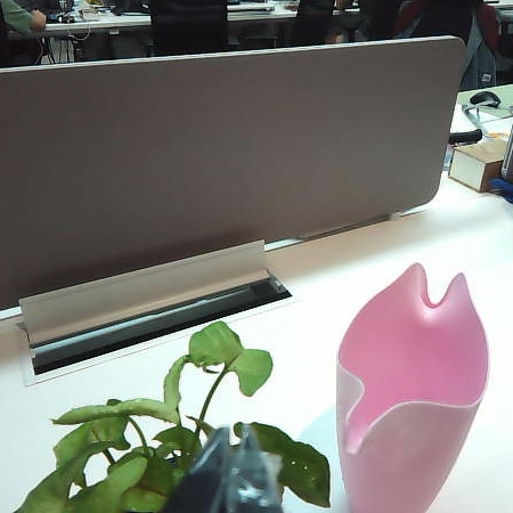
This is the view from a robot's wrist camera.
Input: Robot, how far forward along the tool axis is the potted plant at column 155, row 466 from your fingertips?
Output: 0.137 m
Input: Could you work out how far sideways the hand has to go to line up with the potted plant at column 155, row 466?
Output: Left: 0.068 m
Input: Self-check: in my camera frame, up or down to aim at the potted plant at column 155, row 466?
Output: Down
